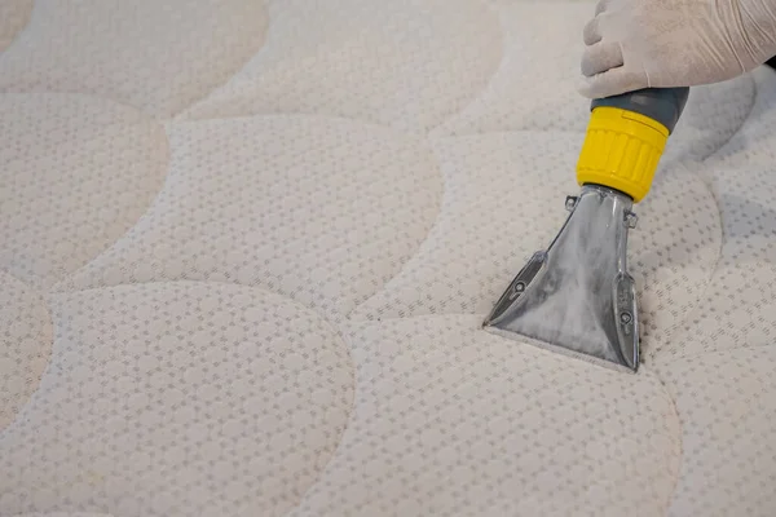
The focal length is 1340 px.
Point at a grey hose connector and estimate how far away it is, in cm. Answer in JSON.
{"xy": [651, 104], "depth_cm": 88.6}
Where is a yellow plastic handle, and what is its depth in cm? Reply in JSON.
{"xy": [621, 150], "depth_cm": 86.7}
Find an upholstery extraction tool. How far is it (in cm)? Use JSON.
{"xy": [594, 238], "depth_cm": 87.8}
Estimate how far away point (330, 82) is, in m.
1.032
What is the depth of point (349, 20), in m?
1.083
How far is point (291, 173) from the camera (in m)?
0.961
